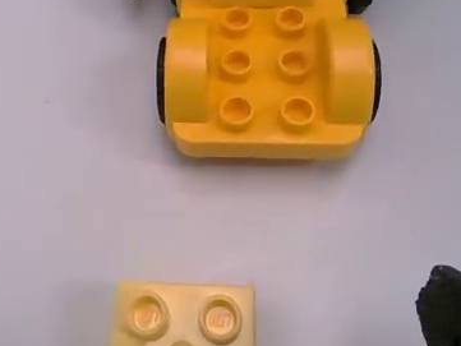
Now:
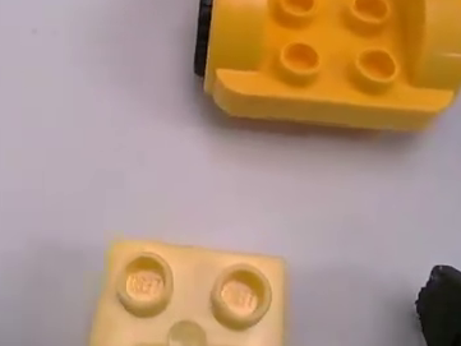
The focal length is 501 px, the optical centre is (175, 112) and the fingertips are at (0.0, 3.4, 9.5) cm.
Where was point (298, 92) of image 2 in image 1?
[236, 137]
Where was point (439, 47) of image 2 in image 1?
[345, 92]
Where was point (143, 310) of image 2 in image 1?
[147, 335]
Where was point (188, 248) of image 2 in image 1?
[176, 285]
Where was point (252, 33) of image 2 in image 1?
[197, 93]
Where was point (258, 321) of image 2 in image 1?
[235, 337]
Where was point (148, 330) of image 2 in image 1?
out of view
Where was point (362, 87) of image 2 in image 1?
[287, 129]
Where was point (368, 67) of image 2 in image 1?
[292, 112]
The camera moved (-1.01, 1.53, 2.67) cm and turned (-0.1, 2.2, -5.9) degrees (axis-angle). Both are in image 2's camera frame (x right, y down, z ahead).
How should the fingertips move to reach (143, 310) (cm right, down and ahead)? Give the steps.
In image 1: (147, 335)
Lens distortion: small
Corrected for the turn = (147, 335) rotated by (0.1, -2.2, 5.9) degrees = (105, 330)
Parallax in x = 105 - 143 = -38 px
Pixels from centre = 105 - 175 = -70 px
Depth = (focal length * move right - pixels from centre * move ahead) / parallax = (501 * (-1.01) - (-70) * 2.67) / (-38) = (-506.01 - (-186.9)) / (-38) = -319.11 / (-38) = 8.4 cm
Right of the camera = (x - centre x) * depth / focal length = (143 - 175) * 8.4 / 501 = -0.5 cm
Down from the camera = (y - centre y) * depth / focal length = (310 - 112) * 8.4 / 501 = 3.3 cm
From the fingertips = (right, down, depth) - fingertips = (-0.5, 3.3, 8.4) - (0.0, 3.4, 9.5) = (-0.5, -0.1, -1.1) cm
Between the fingers? yes
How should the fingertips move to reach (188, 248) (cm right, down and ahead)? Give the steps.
In image 1: (176, 285)
Lens distortion: small
Corrected for the turn = (176, 285) rotated by (0.1, -2.2, 5.9) degrees = (139, 282)
Parallax in x = 139 - 188 = -49 px
Pixels from centre = 139 - 175 = -36 px
Depth = (focal length * move right - pixels from centre * move ahead) / parallax = (501 * (-1.01) - (-36) * 2.67) / (-49) = (-506.01 - (-96.12)) / (-49) = -409.89 / (-49) = 8.4 cm
Right of the camera = (x - centre x) * depth / focal length = (188 - 175) * 8.4 / 501 = 0.2 cm
Down from the camera = (y - centre y) * depth / focal length = (248 - 112) * 8.4 / 501 = 2.3 cm
From the fingertips = (right, down, depth) - fingertips = (0.2, 2.3, 8.4) - (0.0, 3.4, 9.5) = (0.2, -1.1, -1.1) cm
Between the fingers? maybe
